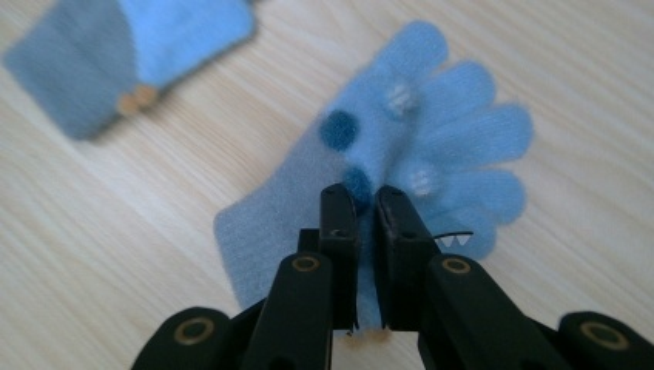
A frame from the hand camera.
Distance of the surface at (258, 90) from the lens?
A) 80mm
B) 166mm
B
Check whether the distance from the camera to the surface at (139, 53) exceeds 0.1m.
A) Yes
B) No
A
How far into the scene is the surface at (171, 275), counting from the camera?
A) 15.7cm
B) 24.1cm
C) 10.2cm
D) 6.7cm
A
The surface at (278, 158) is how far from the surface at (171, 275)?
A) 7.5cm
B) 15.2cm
A
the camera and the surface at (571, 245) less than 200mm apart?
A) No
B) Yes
B
